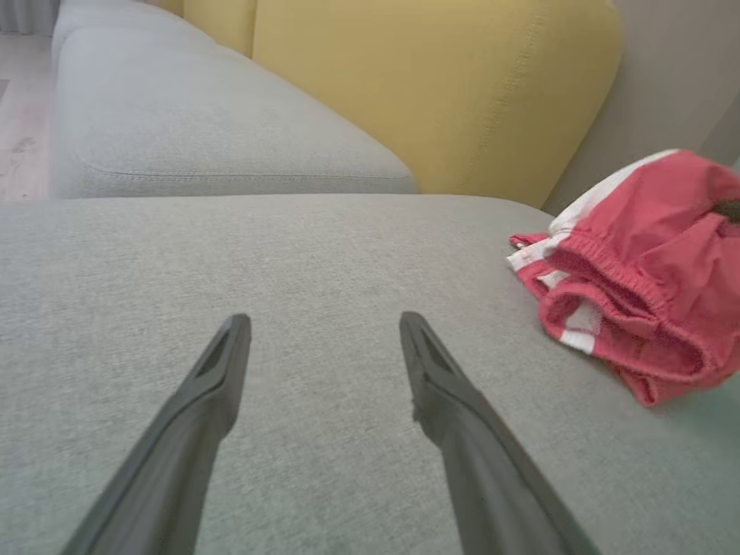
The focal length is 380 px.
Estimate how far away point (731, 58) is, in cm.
55.7
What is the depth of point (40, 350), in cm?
16.5
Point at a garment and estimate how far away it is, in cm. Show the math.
Position in the image: (655, 270)
Edge pixels: (605, 179), (728, 375)
Span in pixels = sqrt((728 - 605)^2 + (375 - 179)^2) = 231 px
True span: about 15.1 cm
Distance = focal length * true span / span in pixels = 380 * 15.1 / 231 = 24.8 cm
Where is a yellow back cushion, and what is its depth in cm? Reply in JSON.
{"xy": [432, 85], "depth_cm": 68.8}
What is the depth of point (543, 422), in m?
0.201
